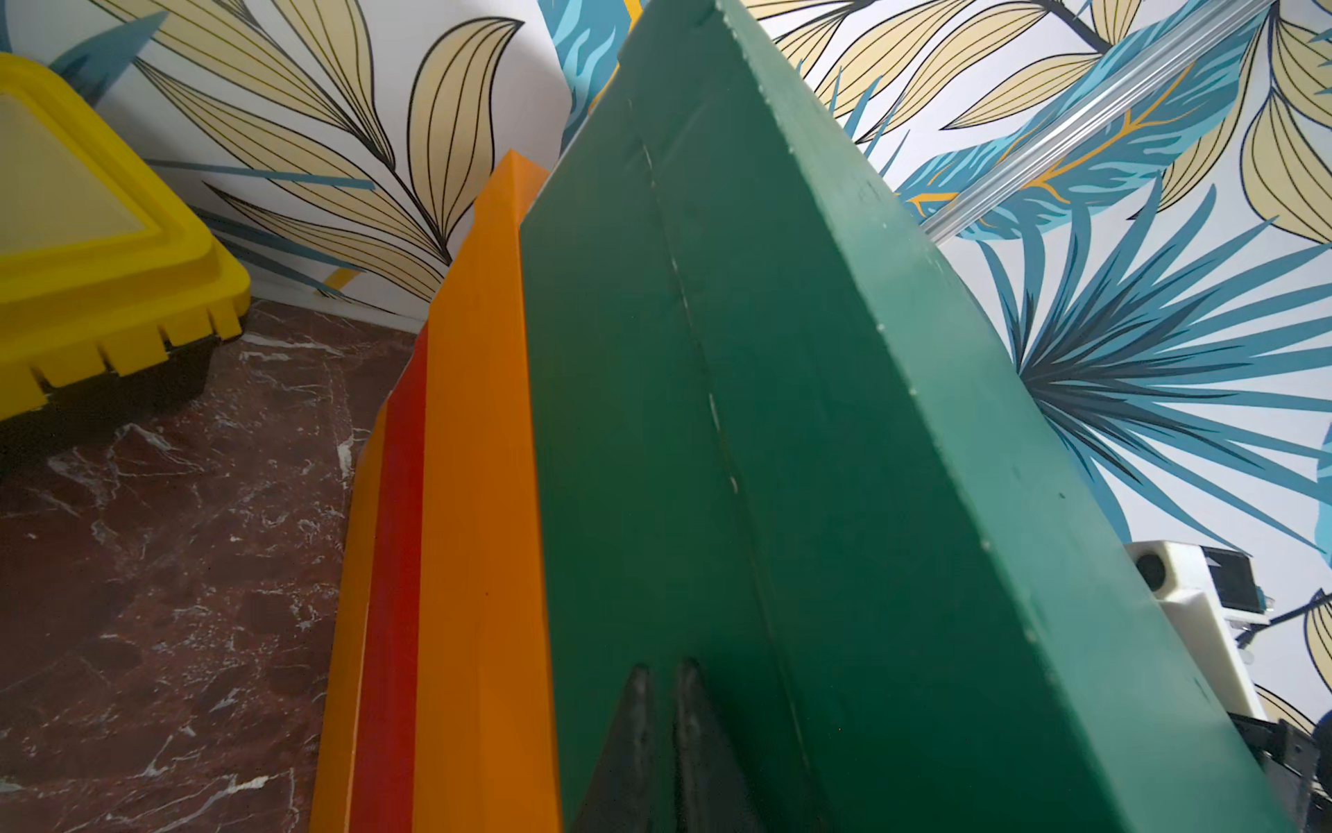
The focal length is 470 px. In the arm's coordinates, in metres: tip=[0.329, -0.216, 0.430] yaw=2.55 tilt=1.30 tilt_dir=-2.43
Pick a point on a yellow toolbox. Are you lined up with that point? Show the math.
Yellow toolbox: pixel (122, 287)
Spot straight below the gripper: (665, 679)
Error right in the picture ≈ -0.192 m
Error up in the picture ≈ 0.199 m
Picture right, in the arm's axes = (cos(yaw), sin(yaw)) = (cos(2.55), sin(2.55)) = (-0.830, 0.558)
Picture up, in the arm's axes = (-sin(yaw), cos(yaw)) = (-0.558, -0.830)
Move = error right × picture right + error up × picture up = -0.192 × (-0.830, 0.558) + 0.199 × (-0.558, -0.830) = (0.048, -0.272) m
New position = tip + move = (0.329, -0.216) + (0.048, -0.272) = (0.377, -0.488) m
Distance to move = √(0.048² + (-0.272)²) = 0.276 m
Lined up (within 0.02 m)? 0.276 ≥ 0.02, so no
